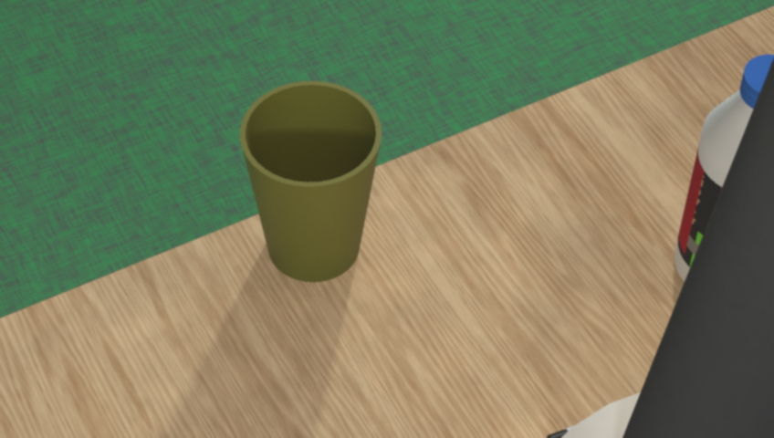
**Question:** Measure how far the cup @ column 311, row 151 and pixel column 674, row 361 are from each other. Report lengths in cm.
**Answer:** 35.9 cm.

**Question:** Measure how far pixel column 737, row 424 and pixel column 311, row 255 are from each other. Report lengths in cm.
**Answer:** 35.0 cm.

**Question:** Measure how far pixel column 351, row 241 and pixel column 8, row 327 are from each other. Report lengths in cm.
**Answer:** 19.7 cm.

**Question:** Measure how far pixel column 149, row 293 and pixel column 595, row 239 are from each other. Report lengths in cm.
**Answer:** 26.0 cm.

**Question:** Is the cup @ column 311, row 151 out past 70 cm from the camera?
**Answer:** Yes.

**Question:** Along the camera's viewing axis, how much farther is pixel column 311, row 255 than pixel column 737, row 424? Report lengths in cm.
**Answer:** 29.4 cm.

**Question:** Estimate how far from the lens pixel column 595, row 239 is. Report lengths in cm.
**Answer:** 105.0 cm.

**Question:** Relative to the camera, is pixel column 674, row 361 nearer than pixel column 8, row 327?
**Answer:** Yes.

